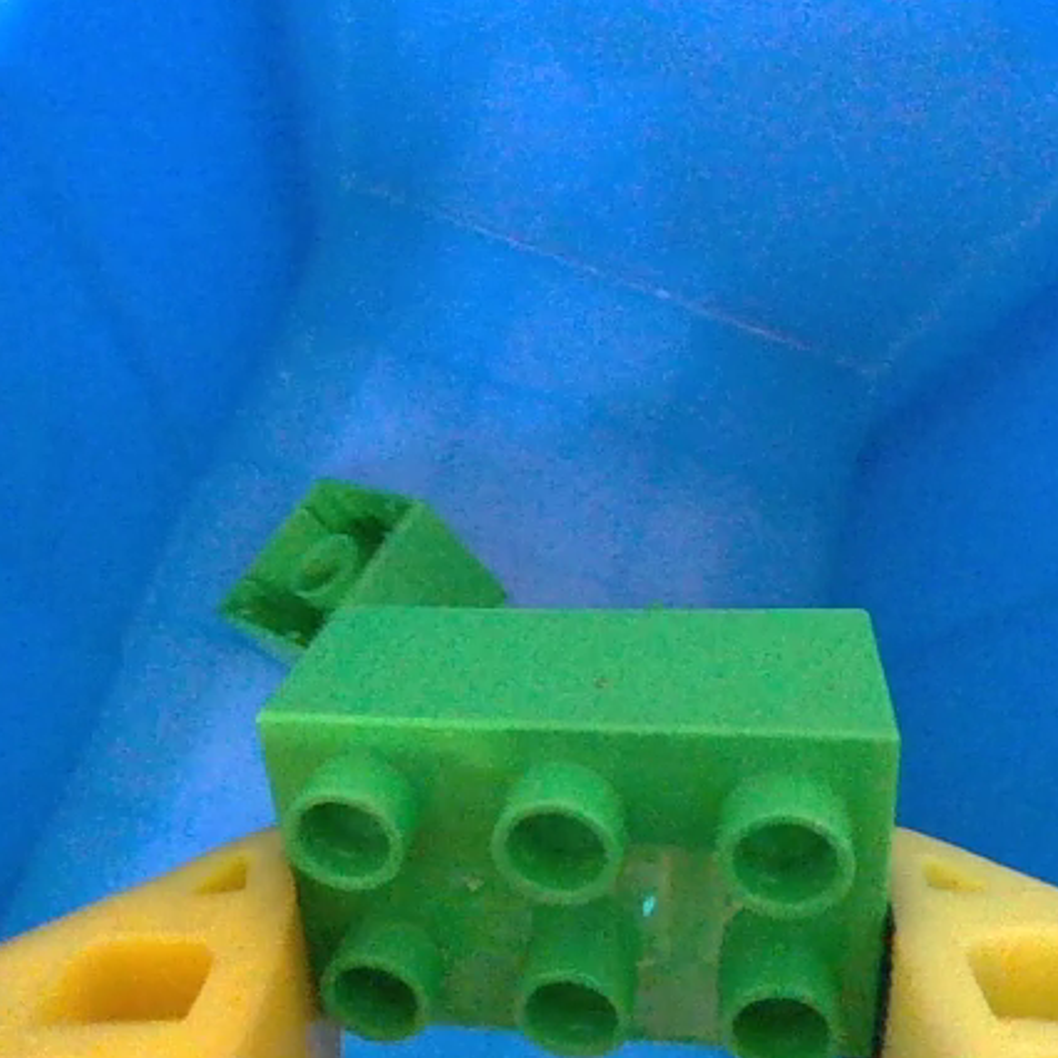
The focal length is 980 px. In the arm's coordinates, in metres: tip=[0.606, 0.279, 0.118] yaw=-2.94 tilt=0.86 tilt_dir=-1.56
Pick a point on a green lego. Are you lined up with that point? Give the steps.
Green lego: at (592, 830)
Spot straight below the gripper: (587, 890)
Gap right in the image ≈ -0.004 m
Gap up in the image ≈ 0.003 m
Image right, in the arm's axes = (cos(yaw), sin(yaw)) = (cos(-2.94), sin(-2.94)) = (-0.980, -0.200)
Image up, in the arm's axes = (-sin(yaw), cos(yaw)) = (0.200, -0.980)
Move = gap right × image right + gap up × image up = -0.004 × (-0.980, -0.200) + 0.003 × (0.200, -0.980) = (0.005, -0.002) m
Target = tip + move = (0.606, 0.279) + (0.005, -0.002) = (0.611, 0.277) m
Length of the move = √(0.005² + (-0.002)²) = 0.005 m
Lined up (within 0.02 m)? 0.005 < 0.02, so yes
